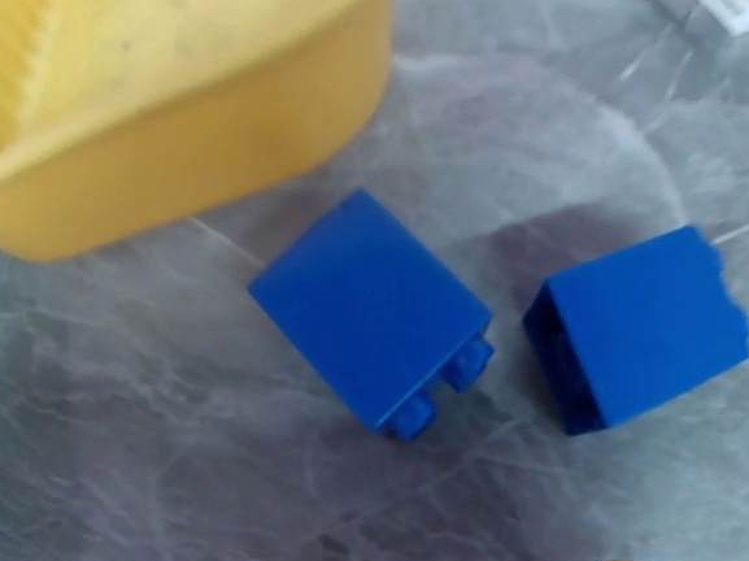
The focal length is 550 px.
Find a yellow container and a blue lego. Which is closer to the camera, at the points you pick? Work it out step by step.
Yellow container: pixel (134, 73), depth ~ 15.3 cm
Blue lego: pixel (373, 308), depth ~ 10.2 cm
Comparison: 10.2 < 15.3
Answer: blue lego
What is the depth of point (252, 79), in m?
0.089
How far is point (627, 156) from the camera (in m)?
0.146
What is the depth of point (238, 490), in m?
0.124
